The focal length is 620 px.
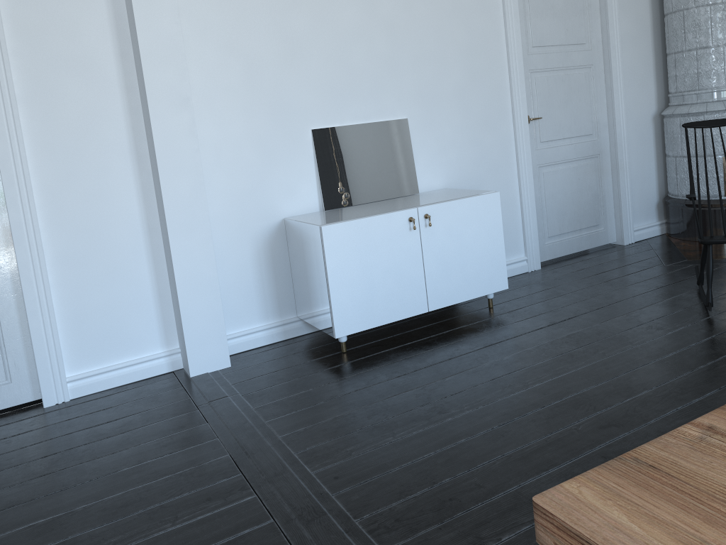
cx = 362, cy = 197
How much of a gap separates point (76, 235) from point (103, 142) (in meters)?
0.50

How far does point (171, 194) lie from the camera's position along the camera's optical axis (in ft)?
10.7

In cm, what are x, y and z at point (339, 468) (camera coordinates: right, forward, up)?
(-8, 228, -99)

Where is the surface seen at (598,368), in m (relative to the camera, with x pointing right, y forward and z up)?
(1.08, 2.87, -0.78)

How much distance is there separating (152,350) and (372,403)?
137 centimetres

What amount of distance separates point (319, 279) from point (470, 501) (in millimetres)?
1612

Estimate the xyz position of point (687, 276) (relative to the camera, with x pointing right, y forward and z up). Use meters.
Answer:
(2.13, 4.10, -0.51)

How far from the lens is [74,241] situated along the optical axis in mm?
3229

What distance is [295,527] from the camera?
1969mm

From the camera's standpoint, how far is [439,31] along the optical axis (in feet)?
13.9

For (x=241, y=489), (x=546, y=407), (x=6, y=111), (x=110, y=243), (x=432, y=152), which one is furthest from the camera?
(x=432, y=152)

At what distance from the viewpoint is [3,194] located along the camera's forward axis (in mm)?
3117

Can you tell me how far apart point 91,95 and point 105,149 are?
28 cm

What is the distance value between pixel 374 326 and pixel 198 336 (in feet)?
3.12

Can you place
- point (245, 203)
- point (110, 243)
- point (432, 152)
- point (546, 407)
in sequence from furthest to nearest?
1. point (432, 152)
2. point (245, 203)
3. point (110, 243)
4. point (546, 407)

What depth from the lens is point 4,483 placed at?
2461 millimetres

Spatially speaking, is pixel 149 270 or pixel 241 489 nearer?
pixel 241 489

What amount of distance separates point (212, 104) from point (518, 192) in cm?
233

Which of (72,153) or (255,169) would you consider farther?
(255,169)

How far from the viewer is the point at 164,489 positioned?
2.28 metres

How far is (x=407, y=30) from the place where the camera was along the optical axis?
4106 mm

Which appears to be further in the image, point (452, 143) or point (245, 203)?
point (452, 143)

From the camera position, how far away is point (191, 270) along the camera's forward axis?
332 cm
